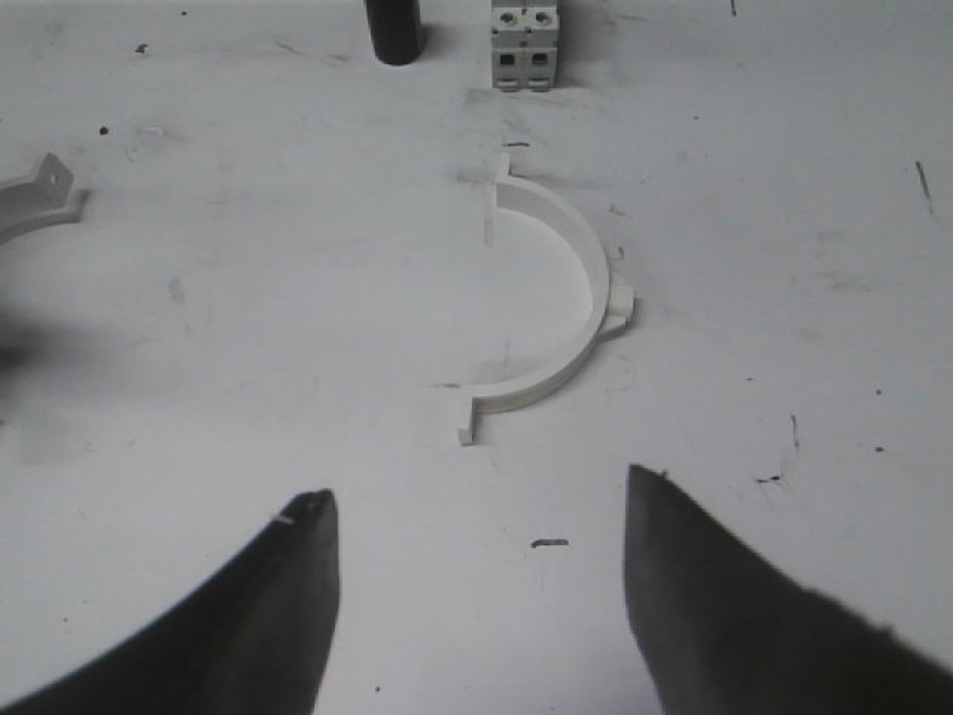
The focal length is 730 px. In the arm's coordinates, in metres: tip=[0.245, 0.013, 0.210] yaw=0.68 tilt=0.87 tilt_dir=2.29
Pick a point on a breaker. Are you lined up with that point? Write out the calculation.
Breaker: pixel (524, 29)
Going straight down, the gripper lands at: (517, 666)
Error right in the picture ≈ 0.019 m
Error up in the picture ≈ 0.300 m
Picture right, in the arm's axes = (cos(yaw), sin(yaw)) = (cos(0.68), sin(0.68)) = (0.778, 0.629)
Picture up, in the arm's axes = (-sin(yaw), cos(yaw)) = (-0.629, 0.778)
Move = error right × picture right + error up × picture up = 0.019 × (0.778, 0.629) + 0.300 × (-0.629, 0.778) = (-0.174, 0.245) m
Goal = tip + move = (0.245, 0.013) + (-0.174, 0.245) = (0.071, 0.258) m
Distance to move = √((-0.174)² + 0.245²) = 0.301 m
Lined up (within 0.02 m)? 0.301 ≥ 0.02, so no
